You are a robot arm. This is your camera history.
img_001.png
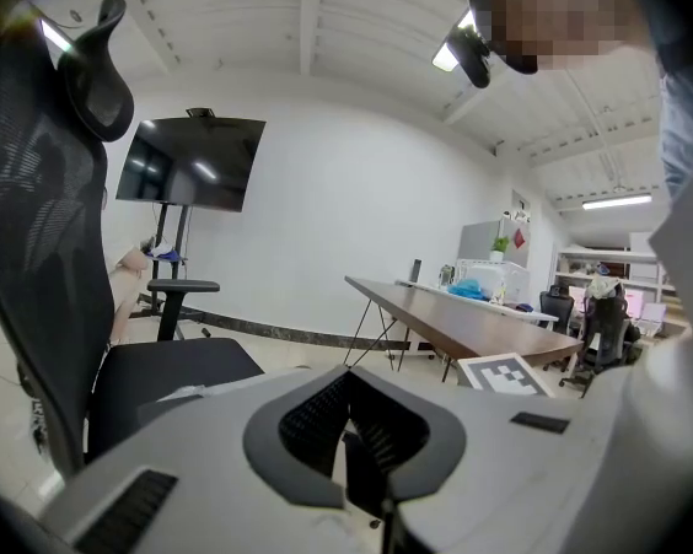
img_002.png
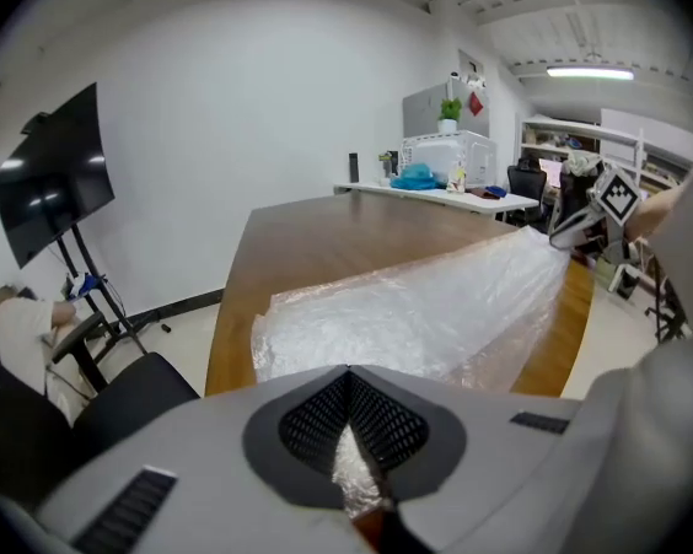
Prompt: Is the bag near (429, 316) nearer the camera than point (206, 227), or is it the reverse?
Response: the bag near (429, 316)

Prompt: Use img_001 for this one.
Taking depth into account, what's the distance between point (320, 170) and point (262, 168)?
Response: roughly 0.49 m

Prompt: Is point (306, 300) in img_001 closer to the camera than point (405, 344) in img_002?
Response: nope

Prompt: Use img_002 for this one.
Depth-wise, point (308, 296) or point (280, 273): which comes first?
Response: point (308, 296)

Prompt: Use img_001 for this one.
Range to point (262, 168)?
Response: roughly 1.34 m

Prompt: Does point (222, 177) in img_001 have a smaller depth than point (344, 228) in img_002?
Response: nope

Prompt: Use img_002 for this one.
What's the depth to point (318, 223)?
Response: roughly 0.43 m

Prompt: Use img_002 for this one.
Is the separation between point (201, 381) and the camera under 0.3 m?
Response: nope

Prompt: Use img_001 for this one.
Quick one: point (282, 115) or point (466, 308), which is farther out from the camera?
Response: point (282, 115)

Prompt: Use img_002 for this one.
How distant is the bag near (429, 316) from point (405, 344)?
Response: roughly 0.04 m

